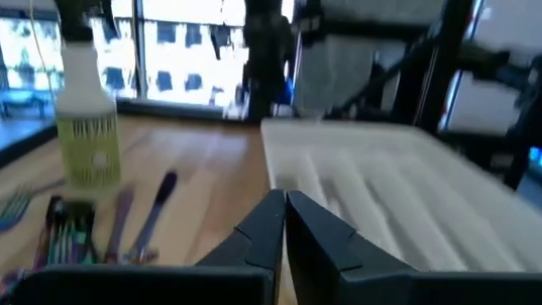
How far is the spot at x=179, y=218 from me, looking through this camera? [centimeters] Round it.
The estimated depth of the spot at x=179, y=218 from the camera is 39 cm.
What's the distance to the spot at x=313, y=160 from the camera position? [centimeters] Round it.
From the lens, the spot at x=313, y=160 is about 50 cm away.
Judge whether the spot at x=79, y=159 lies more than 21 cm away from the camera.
Yes
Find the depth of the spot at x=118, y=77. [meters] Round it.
Relative to the camera, the spot at x=118, y=77 sits at a depth of 3.23 m.
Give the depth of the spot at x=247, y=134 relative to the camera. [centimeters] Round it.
The distance from the camera to the spot at x=247, y=134 is 67 cm.
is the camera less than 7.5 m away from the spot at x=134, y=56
Yes
